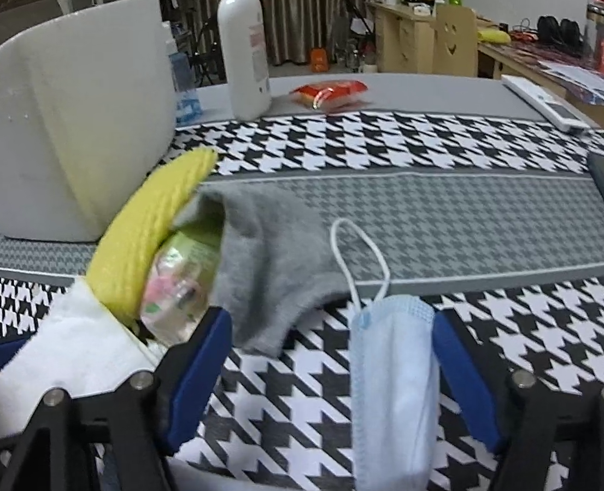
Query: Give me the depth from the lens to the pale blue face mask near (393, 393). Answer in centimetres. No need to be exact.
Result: 11 centimetres
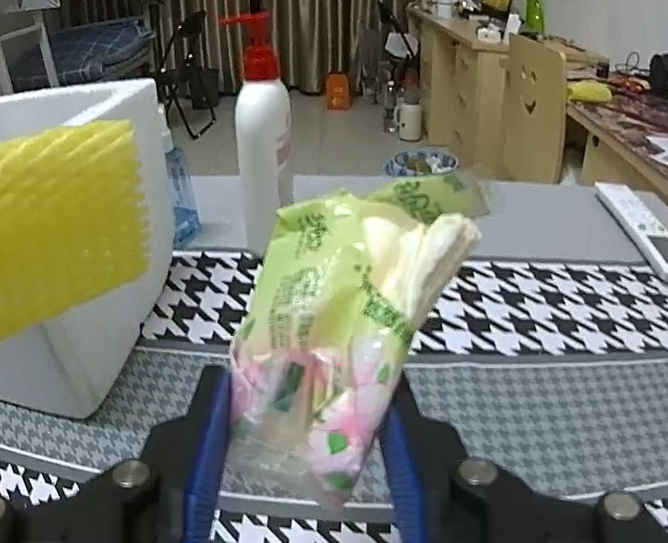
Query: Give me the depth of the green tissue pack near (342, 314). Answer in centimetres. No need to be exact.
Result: 11 centimetres
